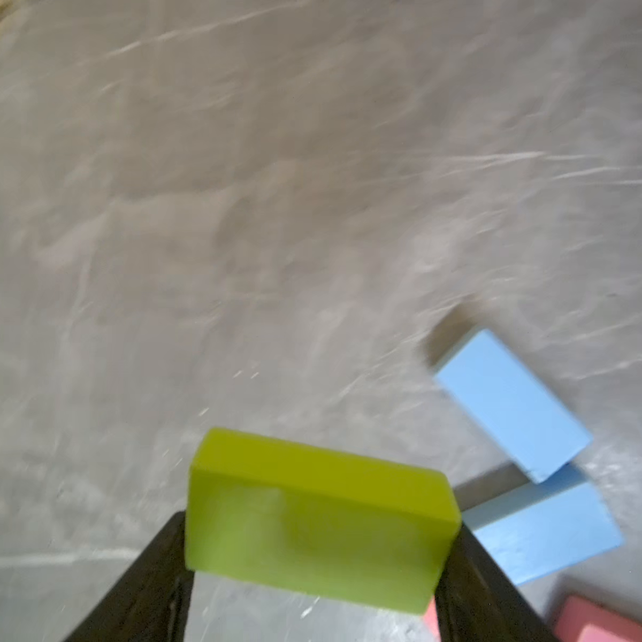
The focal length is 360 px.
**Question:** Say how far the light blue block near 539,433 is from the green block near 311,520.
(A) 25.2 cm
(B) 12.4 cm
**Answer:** (B)

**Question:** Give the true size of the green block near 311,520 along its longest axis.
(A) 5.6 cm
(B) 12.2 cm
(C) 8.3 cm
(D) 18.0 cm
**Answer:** (A)

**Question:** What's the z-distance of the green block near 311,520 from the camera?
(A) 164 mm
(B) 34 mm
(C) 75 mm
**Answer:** (C)

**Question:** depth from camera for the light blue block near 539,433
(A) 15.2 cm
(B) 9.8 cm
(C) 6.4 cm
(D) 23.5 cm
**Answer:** (A)

